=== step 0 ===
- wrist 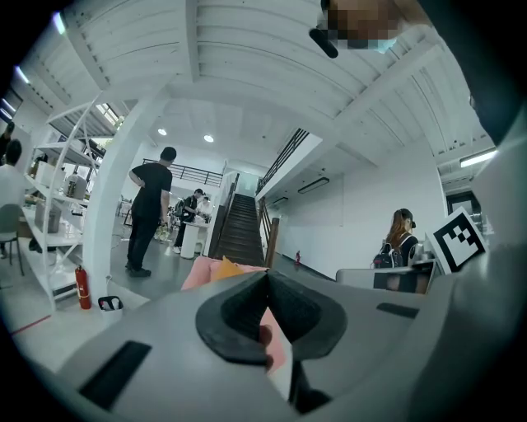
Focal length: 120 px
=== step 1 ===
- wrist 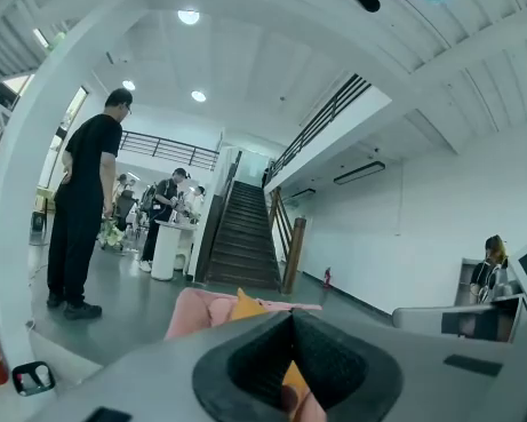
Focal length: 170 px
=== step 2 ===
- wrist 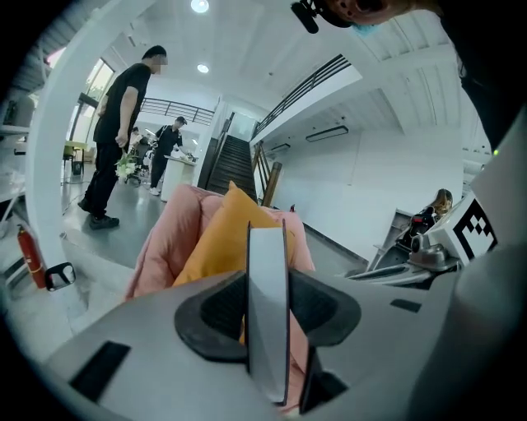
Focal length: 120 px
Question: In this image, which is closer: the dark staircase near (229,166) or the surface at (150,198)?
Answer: the surface at (150,198)

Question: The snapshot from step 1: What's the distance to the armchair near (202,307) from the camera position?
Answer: about 2.0 feet

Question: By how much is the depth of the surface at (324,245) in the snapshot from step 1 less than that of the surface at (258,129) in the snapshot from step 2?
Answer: 4.3 feet

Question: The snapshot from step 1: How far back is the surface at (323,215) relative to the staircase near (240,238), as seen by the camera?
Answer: about 2.6 feet

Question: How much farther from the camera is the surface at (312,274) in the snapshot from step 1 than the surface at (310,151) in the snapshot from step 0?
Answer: 7.2 feet

